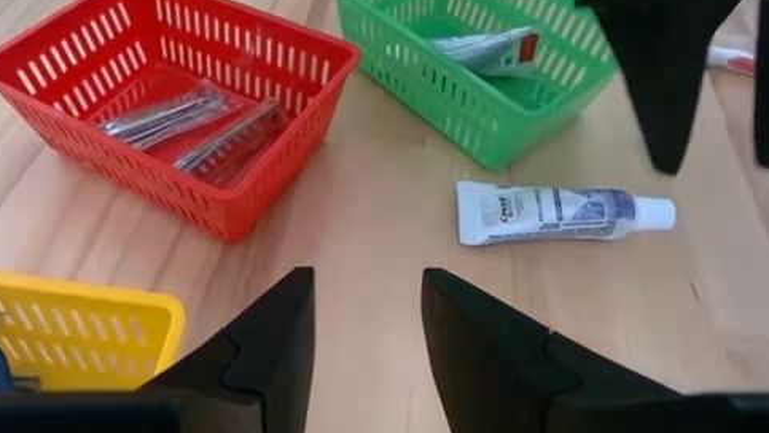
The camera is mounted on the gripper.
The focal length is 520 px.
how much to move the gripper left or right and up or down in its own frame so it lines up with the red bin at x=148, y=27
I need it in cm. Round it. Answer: Aligning the claw with the red bin at x=148, y=27 in the gripper's own frame takes 12 centimetres to the left and 5 centimetres up.
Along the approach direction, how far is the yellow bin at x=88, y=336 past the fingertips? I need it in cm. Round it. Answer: 6 centimetres.
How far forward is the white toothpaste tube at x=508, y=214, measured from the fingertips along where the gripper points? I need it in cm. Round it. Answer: 14 centimetres more.
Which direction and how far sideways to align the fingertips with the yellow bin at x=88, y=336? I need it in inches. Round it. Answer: That's 4 inches to the left.
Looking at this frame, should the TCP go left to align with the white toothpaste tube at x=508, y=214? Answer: no
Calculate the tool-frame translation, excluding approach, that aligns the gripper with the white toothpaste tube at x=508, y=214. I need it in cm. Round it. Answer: It's 8 centimetres to the right and 4 centimetres down.
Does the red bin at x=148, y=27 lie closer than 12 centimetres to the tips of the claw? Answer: no
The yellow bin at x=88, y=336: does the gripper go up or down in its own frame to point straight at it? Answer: For pointing at the yellow bin at x=88, y=336, the required vertical shift in gripper coordinates is down.
